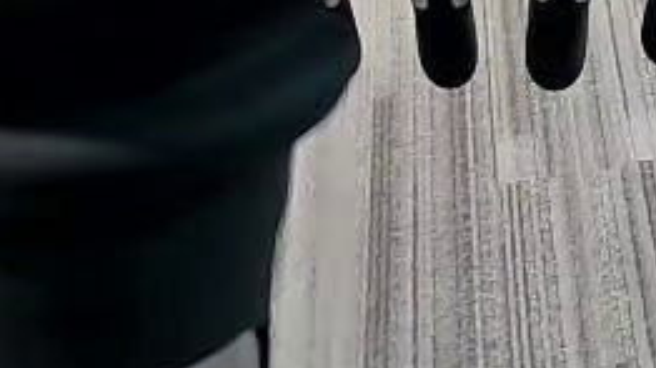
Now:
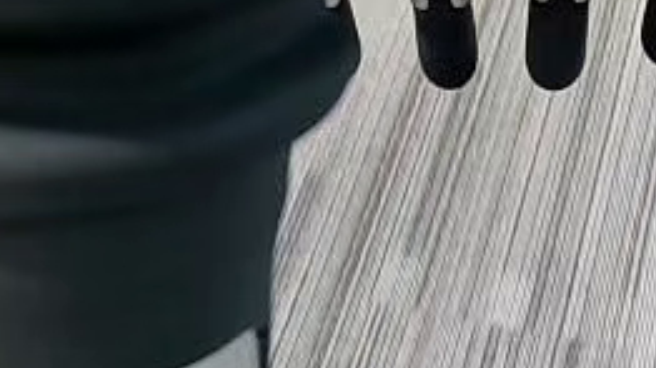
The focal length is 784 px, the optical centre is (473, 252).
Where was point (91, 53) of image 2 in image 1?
on the gripper
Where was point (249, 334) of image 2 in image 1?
on the gripper
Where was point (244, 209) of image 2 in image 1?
on the gripper
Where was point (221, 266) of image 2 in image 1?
on the gripper
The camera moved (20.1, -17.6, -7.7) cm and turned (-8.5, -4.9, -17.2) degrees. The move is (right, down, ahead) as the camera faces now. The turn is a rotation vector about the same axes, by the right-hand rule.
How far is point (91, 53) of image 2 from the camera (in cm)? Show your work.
Same point in image 1: it moves with the camera, so can't triangulate
Depth ≈ 4.4 cm
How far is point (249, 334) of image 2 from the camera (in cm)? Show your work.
Same point in image 1: it moves with the camera, so can't triangulate
Depth ≈ 6.5 cm
